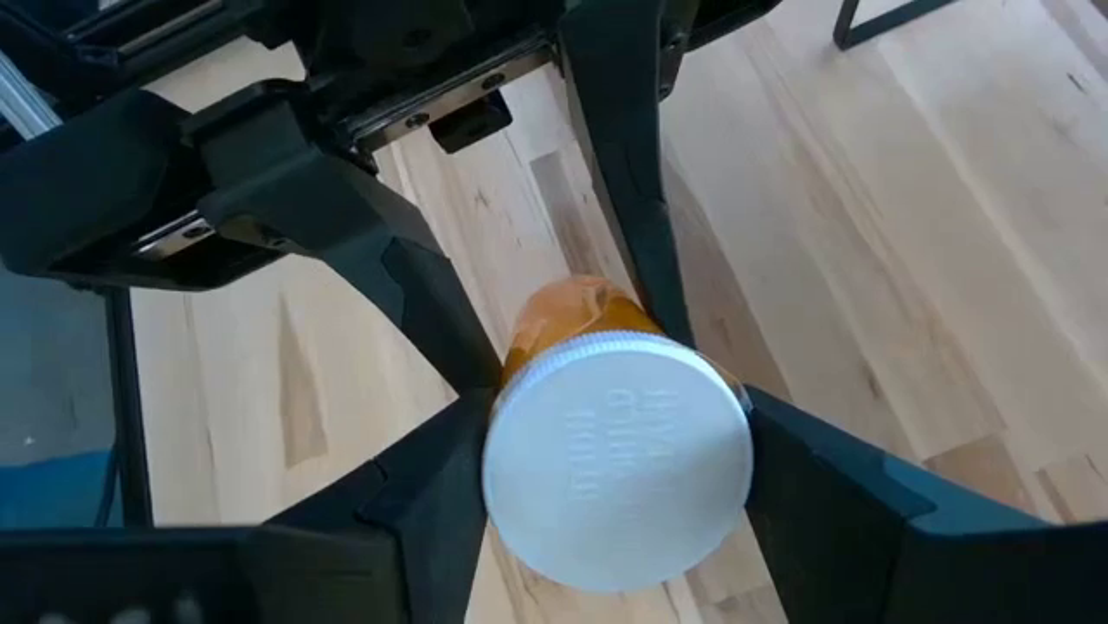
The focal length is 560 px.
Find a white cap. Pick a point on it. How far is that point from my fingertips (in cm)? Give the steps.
Where the fingertips would meet: pixel (620, 411), depth ≈ 10.9 cm
White cap: pixel (618, 460), depth ≈ 9.0 cm
Ahead = object depth - fingertip depth = 9.0 - 10.9 = -1.9 cm
Right of the fingertips ≈ -0.2 cm
Down from the fingertips ≈ 0.5 cm
Straight-line distance = √(ahead² + right² + down²) = √((-1.9)² + (-0.2)² + 0.5²) = 2.0 cm
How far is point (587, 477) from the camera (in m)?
0.090
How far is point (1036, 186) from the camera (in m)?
0.294
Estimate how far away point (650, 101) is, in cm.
11.0
